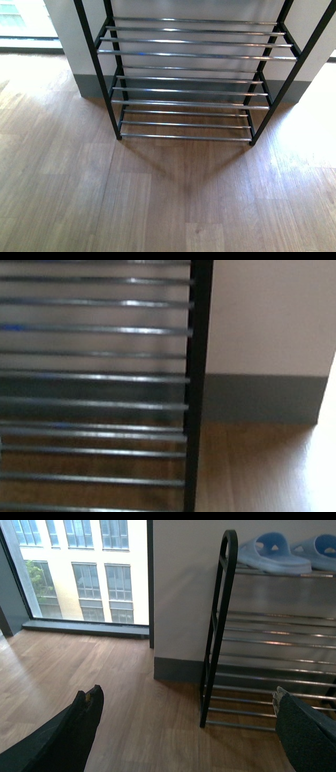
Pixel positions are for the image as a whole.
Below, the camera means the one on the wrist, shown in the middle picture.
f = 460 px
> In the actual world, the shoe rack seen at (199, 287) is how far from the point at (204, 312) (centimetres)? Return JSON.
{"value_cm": 3.1}
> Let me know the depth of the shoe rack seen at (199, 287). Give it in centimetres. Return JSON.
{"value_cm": 47.4}
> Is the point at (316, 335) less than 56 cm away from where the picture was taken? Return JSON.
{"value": false}
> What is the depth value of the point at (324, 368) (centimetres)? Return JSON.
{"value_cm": 81.4}
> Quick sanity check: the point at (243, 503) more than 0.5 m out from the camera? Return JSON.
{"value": true}
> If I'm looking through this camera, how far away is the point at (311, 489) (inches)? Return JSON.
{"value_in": 30.7}
